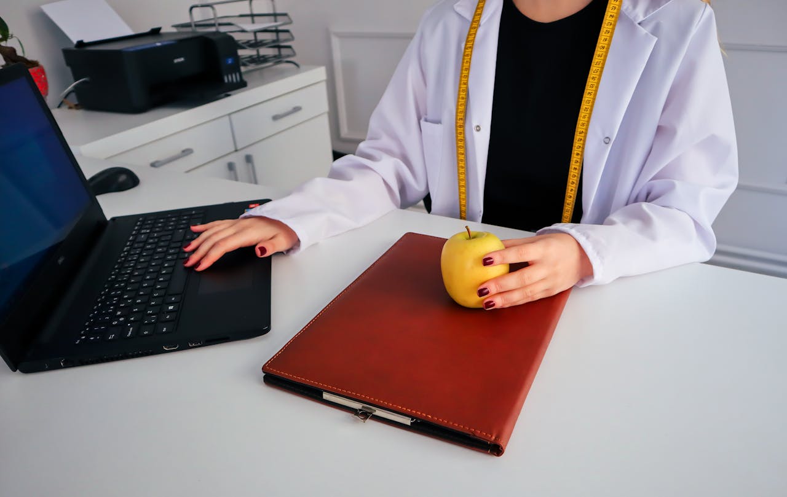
the brown leather folder depth: 27.2 inches
the white cabinet at column 221, row 131 depth: 67.1 inches
the black printer depth: 62.8 inches
the yellow apple depth: 28.8 inches
the laptop keyboard depth: 32.1 inches
